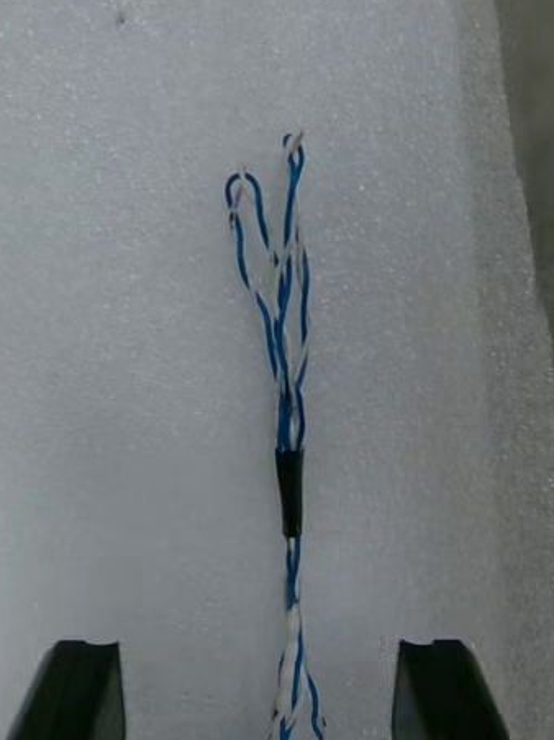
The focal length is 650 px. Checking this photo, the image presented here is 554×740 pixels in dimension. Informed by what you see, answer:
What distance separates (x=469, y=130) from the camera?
0.130m

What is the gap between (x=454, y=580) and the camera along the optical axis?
0.471 ft

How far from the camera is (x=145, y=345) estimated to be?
5.21 inches

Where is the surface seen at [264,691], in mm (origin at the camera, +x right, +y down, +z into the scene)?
(-3, 70, 144)

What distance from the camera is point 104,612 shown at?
0.140 meters

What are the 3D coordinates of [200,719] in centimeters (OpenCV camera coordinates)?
(-1.7, 7.7, 14.4)

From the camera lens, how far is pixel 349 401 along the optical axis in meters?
0.136

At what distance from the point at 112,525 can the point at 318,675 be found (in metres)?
0.056

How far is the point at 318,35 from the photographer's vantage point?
12.6cm

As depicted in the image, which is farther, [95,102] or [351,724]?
[351,724]

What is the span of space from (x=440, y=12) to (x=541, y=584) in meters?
0.123

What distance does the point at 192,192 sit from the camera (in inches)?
5.07

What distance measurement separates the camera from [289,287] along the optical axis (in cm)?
13.2

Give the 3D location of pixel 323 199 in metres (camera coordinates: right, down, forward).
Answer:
(0.009, -0.035, 0.130)

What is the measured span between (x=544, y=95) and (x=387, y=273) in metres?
0.043

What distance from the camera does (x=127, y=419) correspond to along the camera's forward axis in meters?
0.134

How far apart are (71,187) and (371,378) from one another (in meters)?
0.072

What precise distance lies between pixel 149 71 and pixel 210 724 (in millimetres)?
139

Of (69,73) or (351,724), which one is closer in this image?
(69,73)

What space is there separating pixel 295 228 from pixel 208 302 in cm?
2.3
